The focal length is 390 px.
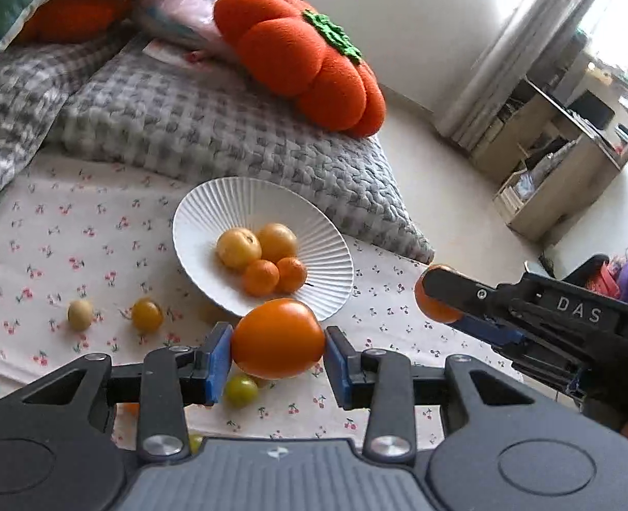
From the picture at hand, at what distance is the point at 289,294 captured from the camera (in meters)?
0.42

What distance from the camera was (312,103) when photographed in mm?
556

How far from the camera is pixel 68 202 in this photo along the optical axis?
0.37 metres

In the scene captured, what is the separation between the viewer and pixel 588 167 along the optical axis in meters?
1.63

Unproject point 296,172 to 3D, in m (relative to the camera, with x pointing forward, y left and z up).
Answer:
(0.518, 0.023, 0.113)

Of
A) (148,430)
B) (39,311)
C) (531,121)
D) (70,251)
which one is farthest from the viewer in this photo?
(531,121)

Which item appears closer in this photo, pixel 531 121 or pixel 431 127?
pixel 531 121

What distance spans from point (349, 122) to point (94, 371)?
0.58 metres

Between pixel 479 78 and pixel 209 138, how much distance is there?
84.37 inches

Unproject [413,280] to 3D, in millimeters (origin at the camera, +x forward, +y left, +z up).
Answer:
(576, -152, -38)

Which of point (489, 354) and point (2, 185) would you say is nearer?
point (2, 185)

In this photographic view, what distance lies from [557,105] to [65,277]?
2248 millimetres

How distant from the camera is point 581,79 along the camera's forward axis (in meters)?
1.94

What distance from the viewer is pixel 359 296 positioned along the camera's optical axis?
1.642ft

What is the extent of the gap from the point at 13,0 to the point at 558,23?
8.589 feet

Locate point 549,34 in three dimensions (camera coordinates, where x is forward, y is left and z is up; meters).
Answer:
(1.755, -1.491, 1.320)

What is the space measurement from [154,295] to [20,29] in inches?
16.63

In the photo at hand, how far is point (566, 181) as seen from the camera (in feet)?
5.63

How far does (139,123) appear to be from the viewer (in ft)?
1.40

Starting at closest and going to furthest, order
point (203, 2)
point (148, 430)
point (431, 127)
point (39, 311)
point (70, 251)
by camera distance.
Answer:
point (148, 430) → point (39, 311) → point (70, 251) → point (203, 2) → point (431, 127)

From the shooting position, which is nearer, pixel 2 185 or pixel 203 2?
pixel 2 185

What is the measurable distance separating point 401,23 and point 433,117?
661 mm

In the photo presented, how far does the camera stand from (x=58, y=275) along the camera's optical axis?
31.5 cm
